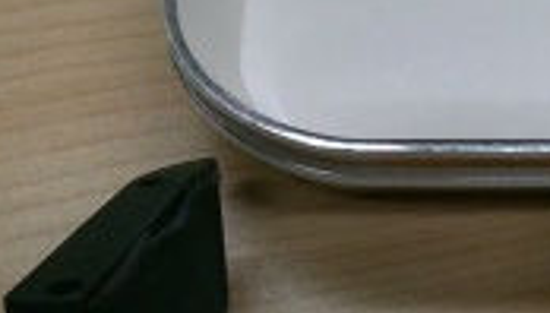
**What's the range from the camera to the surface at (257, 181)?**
The depth at the surface at (257, 181) is 11.7 centimeters.

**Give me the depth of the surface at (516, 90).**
The distance between the camera and the surface at (516, 90) comes out to 11.4 centimeters.

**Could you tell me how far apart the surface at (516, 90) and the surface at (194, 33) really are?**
The estimated distance from the surface at (194, 33) to the surface at (516, 90) is 5.4 centimeters.

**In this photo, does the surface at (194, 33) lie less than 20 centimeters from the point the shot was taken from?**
Yes.

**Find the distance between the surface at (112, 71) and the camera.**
The depth at the surface at (112, 71) is 13.2 centimeters.

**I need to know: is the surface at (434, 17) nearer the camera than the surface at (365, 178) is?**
No.

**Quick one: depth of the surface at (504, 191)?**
The depth of the surface at (504, 191) is 11.0 centimeters.

